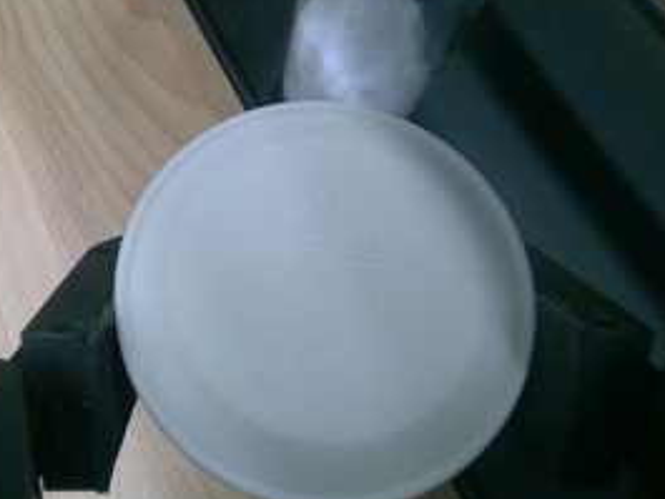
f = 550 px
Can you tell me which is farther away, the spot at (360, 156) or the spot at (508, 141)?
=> I'd go with the spot at (508, 141).
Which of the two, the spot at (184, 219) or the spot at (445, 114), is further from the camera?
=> The spot at (445, 114) is further away.
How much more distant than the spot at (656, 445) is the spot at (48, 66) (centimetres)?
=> Looks like 17.1 centimetres.
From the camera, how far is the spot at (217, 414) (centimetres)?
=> The spot at (217, 414) sits about 6.9 centimetres away.
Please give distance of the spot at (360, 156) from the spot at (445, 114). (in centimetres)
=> Roughly 18.5 centimetres.
